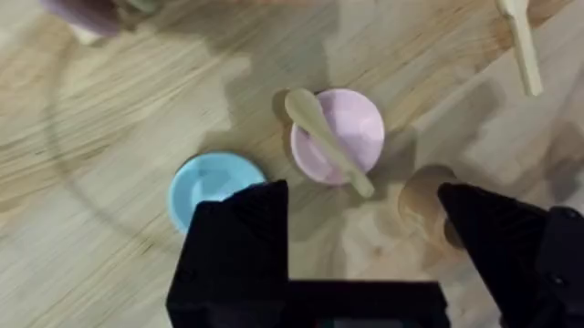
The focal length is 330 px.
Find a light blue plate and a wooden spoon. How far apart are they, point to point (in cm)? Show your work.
Light blue plate: pixel (213, 186), depth ≈ 26.9 cm
Wooden spoon: pixel (329, 142), depth ≈ 26.5 cm
Gap in the image plane ≈ 10.1 cm
Depth gap = 26.9 − 26.5 = 0.4 cm
Total distance = √(gap in the image plane² + depth gap²) = √(10.1² + 0.4²) = 10.1 cm
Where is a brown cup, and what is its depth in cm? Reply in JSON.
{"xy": [429, 202], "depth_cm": 26.7}
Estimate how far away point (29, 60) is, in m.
0.228
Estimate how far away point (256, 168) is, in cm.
27.5
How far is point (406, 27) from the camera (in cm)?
27.2
